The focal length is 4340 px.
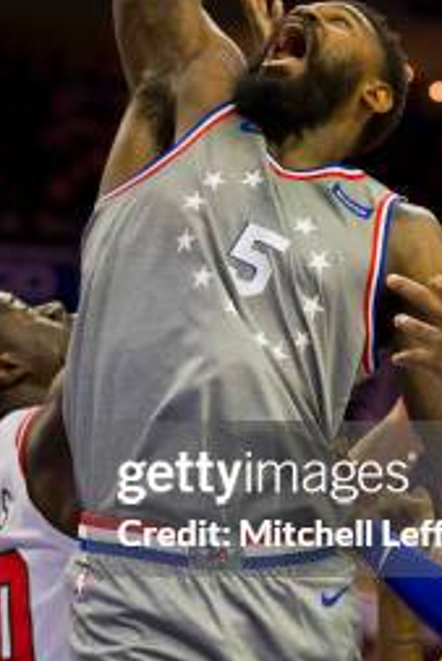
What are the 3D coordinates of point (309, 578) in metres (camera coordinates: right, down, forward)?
(0.13, 0.35, 6.12)

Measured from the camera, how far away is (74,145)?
87.9 ft

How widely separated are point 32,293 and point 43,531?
17485mm

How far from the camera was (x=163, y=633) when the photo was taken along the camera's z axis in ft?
19.6

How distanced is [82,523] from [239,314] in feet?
1.23

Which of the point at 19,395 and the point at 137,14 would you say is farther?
the point at 19,395

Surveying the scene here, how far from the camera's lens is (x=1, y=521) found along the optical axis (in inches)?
292

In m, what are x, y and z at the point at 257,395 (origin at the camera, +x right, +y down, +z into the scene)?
(0.05, 0.09, 6.07)

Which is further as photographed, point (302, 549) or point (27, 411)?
point (27, 411)

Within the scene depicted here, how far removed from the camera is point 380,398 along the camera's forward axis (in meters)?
7.66

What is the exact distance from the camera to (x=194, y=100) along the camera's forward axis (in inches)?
254

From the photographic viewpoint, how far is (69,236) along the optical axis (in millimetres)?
25552

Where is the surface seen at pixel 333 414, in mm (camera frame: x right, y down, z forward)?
(162, 121, 6271)

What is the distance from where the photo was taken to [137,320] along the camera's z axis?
6137 millimetres

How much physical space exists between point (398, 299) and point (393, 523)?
17.4 inches

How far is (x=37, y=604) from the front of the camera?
7323mm

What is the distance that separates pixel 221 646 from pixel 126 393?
1.31 feet

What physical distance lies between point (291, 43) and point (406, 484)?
0.69m

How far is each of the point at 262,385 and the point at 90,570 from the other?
1.18ft

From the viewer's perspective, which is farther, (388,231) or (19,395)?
(19,395)

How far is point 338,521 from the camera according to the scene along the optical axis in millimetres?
6299
